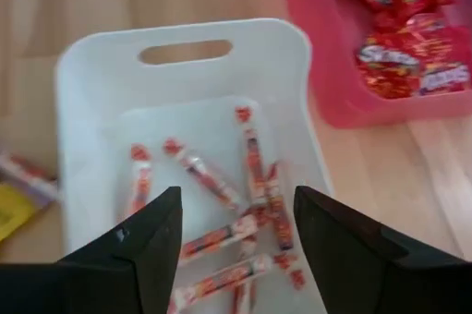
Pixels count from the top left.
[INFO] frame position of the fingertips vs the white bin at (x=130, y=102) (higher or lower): lower
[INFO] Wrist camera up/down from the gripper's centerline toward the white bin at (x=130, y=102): up
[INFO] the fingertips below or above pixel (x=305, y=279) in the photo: above
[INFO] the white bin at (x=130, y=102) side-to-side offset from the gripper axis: 74 mm to the left
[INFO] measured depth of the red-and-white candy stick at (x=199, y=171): 209 mm
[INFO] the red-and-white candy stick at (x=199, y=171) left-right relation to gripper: left
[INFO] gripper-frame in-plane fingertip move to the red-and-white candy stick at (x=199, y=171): 23 mm to the left, then 31 mm down
